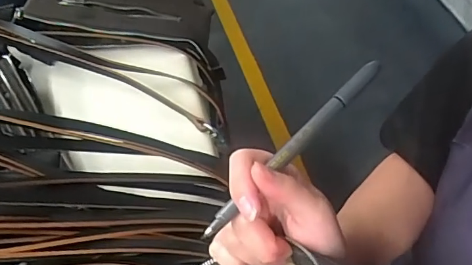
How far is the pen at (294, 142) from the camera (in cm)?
28.1
